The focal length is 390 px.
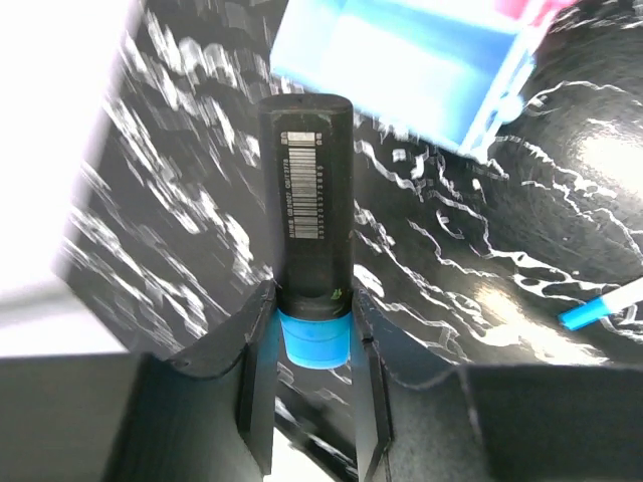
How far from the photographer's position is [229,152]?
420 millimetres

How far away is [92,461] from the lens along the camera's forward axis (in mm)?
30

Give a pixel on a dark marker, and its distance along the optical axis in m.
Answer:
(306, 201), 0.108 m

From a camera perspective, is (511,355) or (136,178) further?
(136,178)

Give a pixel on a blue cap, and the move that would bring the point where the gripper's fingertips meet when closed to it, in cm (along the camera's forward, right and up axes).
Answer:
(313, 341), offset (-0.8, -0.1, -1.6)

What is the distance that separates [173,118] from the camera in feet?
1.489

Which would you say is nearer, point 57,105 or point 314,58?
point 314,58

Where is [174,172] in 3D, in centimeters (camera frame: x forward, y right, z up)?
(46.0, -17.5, 8.5)

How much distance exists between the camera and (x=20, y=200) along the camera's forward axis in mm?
484

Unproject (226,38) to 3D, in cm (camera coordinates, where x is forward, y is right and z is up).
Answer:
(40.9, -10.1, 21.7)

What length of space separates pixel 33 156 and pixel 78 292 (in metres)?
0.206

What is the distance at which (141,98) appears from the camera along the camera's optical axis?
0.475 metres

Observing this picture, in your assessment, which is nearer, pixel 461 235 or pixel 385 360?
pixel 385 360

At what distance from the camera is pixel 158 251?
0.484 meters

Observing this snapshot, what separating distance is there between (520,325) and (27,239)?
0.596 meters

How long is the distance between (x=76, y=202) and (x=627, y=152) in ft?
2.044

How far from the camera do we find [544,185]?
0.287 meters

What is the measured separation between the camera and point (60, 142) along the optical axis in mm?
484

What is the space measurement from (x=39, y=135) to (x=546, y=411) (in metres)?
0.574
